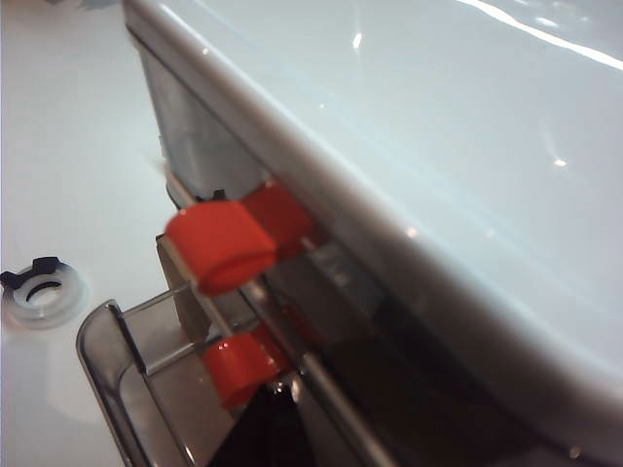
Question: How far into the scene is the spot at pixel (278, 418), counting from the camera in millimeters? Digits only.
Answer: 85

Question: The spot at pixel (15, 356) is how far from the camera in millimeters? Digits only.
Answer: 292

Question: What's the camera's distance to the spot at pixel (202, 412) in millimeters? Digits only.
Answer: 273

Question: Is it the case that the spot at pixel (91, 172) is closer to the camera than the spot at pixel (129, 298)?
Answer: no

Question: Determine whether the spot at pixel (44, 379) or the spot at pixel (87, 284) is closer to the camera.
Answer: spot at pixel (44, 379)

